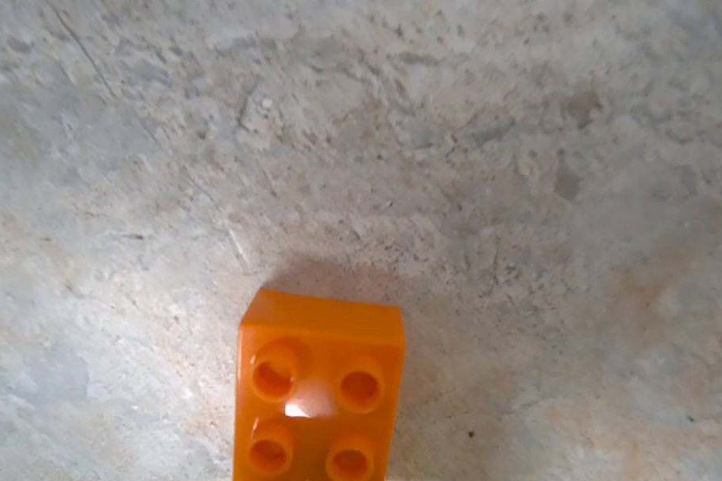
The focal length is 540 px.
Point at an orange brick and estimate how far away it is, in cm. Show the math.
Position in the image: (318, 350)
Endpoints: (236, 414), (392, 434)
Size in the image = sqrt((392 - 236)^2 + (434 - 414)^2) = 157 px
Real size: about 3.1 cm
Distance from the camera = focal length * real size / size in the image = 540 * 3.1 / 157 = 10.7 cm
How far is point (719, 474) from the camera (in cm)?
13.2
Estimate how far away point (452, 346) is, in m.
0.125
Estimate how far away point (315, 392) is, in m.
0.103
